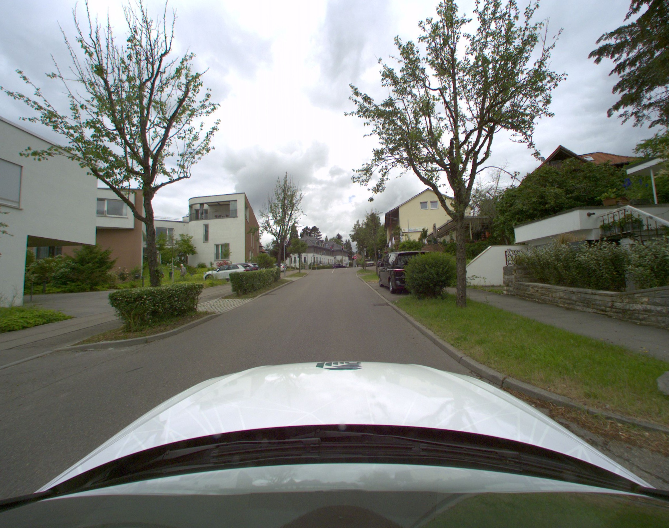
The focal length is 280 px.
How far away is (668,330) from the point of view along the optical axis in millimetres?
5107

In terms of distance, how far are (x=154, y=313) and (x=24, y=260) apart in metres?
10.5

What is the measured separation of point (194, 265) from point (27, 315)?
32622 millimetres

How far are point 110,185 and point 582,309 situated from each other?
12.0 m

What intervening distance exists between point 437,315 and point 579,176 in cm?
1593

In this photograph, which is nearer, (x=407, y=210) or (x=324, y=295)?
(x=324, y=295)

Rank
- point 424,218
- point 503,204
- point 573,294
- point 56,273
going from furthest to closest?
1. point 424,218
2. point 56,273
3. point 503,204
4. point 573,294

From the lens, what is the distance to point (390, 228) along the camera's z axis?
50.6 meters

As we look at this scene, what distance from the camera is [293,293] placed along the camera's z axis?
1439 cm

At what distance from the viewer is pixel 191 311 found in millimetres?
8331

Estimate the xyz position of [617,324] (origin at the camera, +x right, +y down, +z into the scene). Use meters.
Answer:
(5.79, 1.22, 5.65)

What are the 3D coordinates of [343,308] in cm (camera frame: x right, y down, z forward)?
(29, 143, 901)

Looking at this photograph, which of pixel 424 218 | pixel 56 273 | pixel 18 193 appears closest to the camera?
pixel 18 193

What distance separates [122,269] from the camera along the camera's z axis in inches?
967

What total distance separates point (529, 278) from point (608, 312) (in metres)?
3.60

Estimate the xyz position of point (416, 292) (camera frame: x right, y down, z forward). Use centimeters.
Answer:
(277, 96, 933)

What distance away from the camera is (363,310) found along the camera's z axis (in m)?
8.65

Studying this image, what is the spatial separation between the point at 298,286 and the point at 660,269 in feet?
51.1

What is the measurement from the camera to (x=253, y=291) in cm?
1489

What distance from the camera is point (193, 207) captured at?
138ft

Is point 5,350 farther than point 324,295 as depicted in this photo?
No

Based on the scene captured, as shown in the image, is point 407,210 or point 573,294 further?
point 407,210

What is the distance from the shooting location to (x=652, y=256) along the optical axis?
6083 mm
